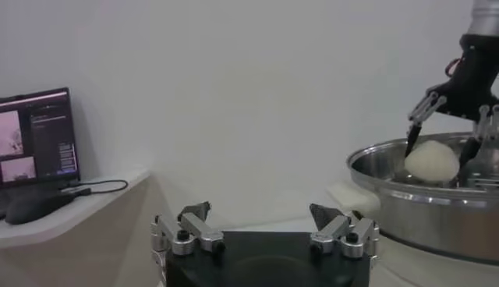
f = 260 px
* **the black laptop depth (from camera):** 0.716 metres
